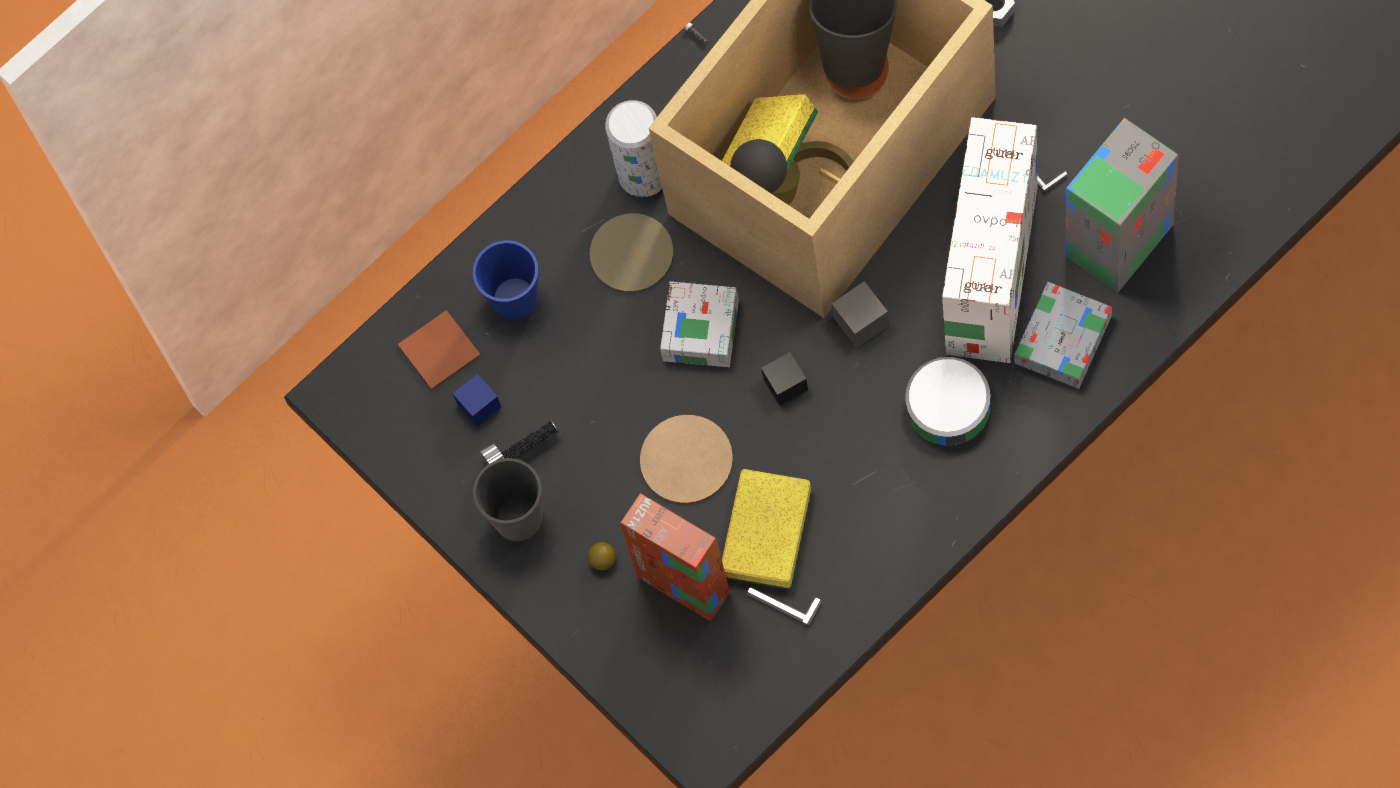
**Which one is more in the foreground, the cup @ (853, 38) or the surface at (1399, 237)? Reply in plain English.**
From the camera's viewpoint, the closer of the cup @ (853, 38) and the surface at (1399, 237) is the cup @ (853, 38).

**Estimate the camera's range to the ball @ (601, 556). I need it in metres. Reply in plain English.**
The estimated depth of the ball @ (601, 556) from the camera is 4.01m.

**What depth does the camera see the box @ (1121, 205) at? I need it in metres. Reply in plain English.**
The estimated depth of the box @ (1121, 205) from the camera is 3.92m.

